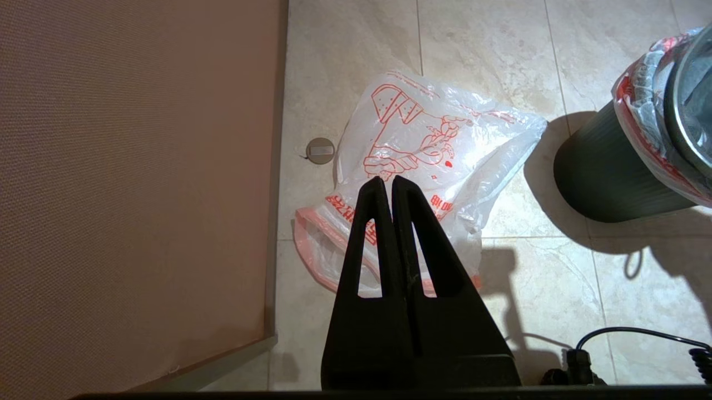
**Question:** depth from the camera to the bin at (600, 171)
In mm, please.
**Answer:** approx. 603 millimetres

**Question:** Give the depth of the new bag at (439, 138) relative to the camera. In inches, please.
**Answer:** approx. 27.1 inches

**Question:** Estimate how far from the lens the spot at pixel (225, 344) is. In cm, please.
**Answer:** approx. 44.6 centimetres

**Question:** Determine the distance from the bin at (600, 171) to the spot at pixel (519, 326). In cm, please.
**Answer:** approx. 30.3 centimetres

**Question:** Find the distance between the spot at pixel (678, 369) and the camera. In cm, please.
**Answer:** approx. 63.6 centimetres

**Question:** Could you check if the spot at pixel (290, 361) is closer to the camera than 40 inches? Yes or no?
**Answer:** yes

